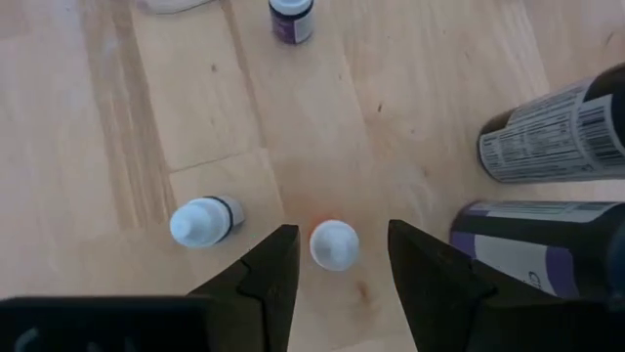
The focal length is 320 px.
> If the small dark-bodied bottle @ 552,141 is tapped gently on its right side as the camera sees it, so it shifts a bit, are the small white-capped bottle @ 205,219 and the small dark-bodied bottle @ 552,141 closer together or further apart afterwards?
closer together
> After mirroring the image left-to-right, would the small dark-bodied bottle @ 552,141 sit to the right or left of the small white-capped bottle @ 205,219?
left
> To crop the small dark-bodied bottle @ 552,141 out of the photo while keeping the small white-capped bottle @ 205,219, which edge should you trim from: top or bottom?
top
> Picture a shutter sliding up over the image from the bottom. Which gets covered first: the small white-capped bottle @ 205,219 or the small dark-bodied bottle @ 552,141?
the small white-capped bottle
